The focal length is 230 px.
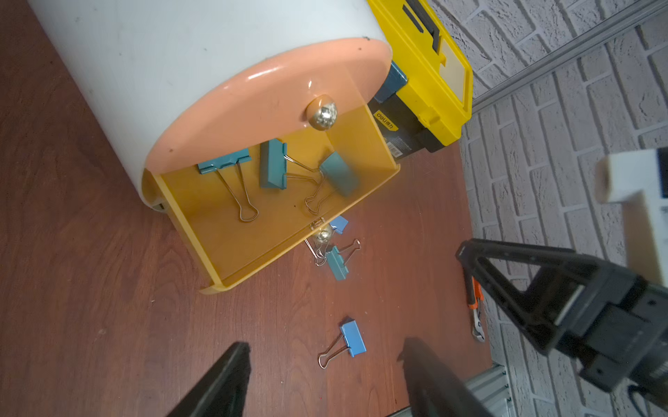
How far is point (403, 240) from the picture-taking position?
0.515 m

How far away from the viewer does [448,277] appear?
0.584 metres

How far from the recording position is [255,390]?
0.299m

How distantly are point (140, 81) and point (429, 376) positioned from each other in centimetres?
17.0

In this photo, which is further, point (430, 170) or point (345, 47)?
point (430, 170)

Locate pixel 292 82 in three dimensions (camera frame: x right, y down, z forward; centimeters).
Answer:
(-2.0, -6.7, 12.7)

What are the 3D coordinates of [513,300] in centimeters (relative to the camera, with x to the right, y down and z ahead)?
(15.1, 6.7, 19.1)

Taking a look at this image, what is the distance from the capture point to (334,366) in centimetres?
36.6

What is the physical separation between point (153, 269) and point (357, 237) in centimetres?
31.1

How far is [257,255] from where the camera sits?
23.1 cm

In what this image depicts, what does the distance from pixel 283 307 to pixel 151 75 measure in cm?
29.9

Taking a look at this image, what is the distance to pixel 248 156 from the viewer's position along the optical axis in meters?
0.243

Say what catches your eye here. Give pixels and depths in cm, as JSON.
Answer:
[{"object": "lone blue clip", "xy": [354, 339], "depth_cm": 38.3}]

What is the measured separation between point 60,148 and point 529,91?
980mm

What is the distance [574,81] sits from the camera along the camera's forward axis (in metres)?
0.584

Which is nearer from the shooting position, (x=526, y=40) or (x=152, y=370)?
(x=152, y=370)

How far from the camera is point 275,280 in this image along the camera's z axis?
0.342 metres

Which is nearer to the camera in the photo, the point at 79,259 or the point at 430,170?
the point at 79,259
